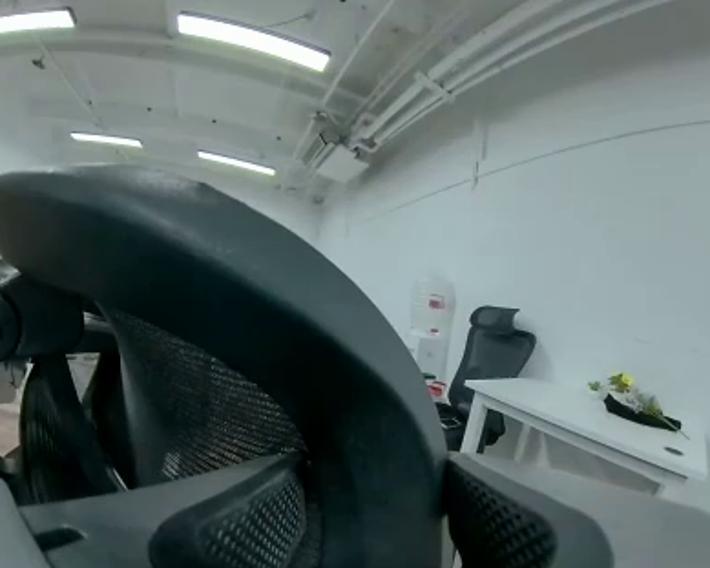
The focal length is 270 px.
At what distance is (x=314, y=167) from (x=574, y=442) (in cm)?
652.0

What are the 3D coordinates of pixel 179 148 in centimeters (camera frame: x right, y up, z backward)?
(-478.4, 379.1, -672.5)

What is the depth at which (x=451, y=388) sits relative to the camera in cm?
242.2

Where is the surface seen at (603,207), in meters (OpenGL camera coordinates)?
(1.877, 0.643, -1.673)

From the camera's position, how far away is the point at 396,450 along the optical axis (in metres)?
0.105

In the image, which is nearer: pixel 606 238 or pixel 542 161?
pixel 606 238

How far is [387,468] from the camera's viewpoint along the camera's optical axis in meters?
0.105

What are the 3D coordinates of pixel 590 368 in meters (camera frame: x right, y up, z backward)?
(1.665, -0.554, -1.530)

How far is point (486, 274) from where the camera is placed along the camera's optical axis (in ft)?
8.659

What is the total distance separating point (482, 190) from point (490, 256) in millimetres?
829

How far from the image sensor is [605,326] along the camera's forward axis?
151.4cm

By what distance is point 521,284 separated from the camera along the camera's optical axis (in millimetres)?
2243

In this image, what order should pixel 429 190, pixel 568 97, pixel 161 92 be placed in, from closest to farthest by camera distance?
1. pixel 568 97
2. pixel 429 190
3. pixel 161 92

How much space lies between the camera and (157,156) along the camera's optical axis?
683.2cm

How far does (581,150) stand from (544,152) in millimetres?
381

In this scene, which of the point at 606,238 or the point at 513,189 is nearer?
the point at 606,238

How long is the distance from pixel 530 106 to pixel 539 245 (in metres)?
1.662

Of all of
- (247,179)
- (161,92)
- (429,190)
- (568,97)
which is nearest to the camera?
(568,97)

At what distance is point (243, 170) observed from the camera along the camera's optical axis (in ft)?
25.042

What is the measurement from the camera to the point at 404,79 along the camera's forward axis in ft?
12.818

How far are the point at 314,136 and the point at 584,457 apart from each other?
20.480ft

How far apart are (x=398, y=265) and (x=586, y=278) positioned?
272.9cm

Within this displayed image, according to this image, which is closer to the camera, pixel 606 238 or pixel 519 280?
pixel 606 238
